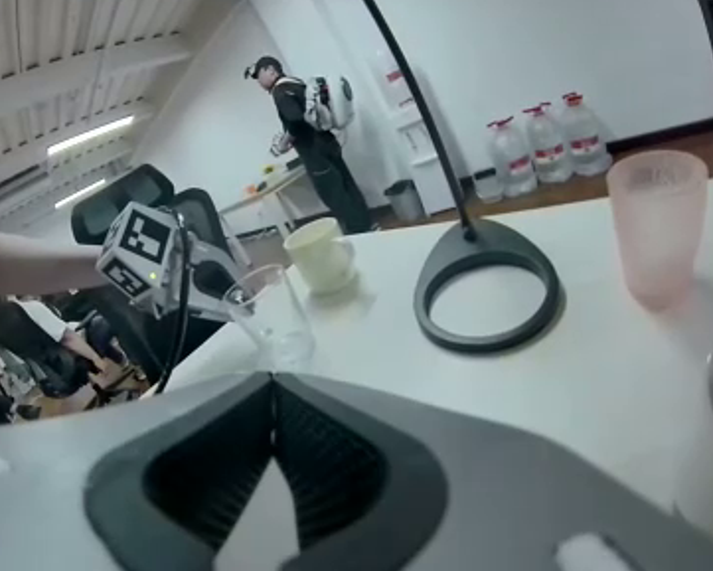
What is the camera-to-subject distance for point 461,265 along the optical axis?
0.36 meters

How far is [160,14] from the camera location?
5.807ft

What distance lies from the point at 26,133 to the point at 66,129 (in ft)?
1.91

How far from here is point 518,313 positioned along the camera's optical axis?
27.8 centimetres

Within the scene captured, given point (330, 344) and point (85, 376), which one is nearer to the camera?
point (330, 344)

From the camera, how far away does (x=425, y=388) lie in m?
0.26

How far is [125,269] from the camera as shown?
239 mm

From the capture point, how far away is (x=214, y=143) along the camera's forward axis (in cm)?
317.7

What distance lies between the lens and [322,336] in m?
0.37

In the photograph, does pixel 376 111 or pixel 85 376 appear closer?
pixel 85 376

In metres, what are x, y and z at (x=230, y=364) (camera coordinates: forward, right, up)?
(0.394, -0.172, -0.117)

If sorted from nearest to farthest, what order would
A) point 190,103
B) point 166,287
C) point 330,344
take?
point 166,287 → point 330,344 → point 190,103

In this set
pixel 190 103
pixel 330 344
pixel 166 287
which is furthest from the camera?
pixel 190 103

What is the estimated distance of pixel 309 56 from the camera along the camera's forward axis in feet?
6.91

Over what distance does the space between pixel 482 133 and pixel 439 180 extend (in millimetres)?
488

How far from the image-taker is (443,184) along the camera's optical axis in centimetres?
221.5

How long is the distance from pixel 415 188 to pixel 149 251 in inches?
94.25

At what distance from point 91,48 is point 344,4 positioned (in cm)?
251.7

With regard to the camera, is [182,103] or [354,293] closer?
[354,293]

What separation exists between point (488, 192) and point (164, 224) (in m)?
2.25

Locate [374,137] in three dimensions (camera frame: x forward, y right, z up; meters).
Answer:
(2.394, 0.197, 1.256)

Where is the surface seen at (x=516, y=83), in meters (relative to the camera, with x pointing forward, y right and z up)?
(1.737, 1.184, 1.302)

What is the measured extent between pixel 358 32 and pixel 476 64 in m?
0.94
